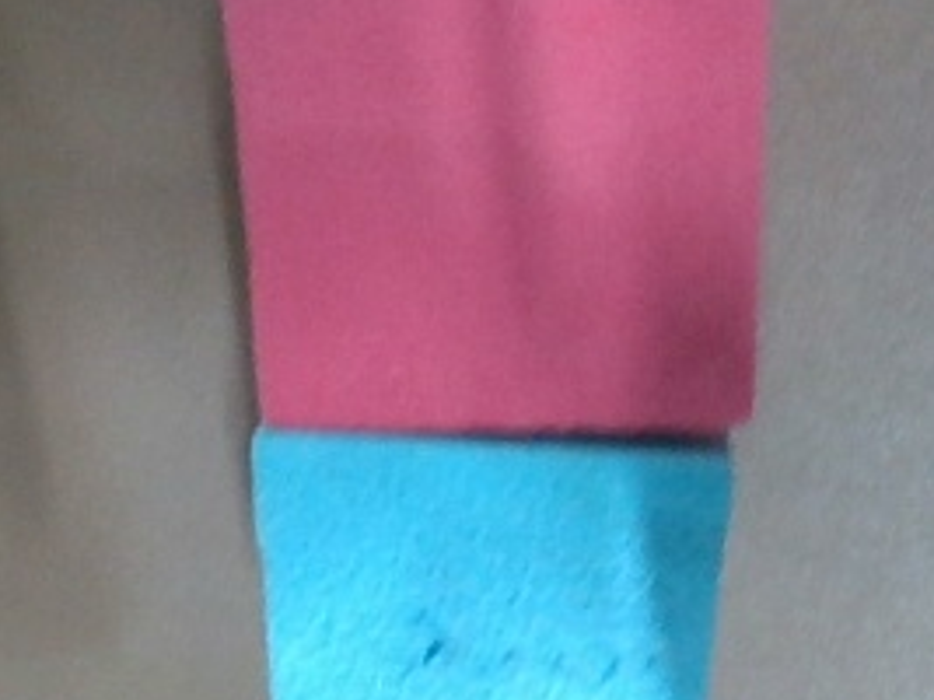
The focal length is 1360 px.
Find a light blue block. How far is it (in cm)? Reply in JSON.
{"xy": [487, 607], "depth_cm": 16.8}
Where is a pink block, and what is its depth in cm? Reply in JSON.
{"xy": [494, 92], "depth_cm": 14.7}
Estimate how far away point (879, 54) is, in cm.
19.8
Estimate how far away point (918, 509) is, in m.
0.221
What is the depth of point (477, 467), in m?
0.162
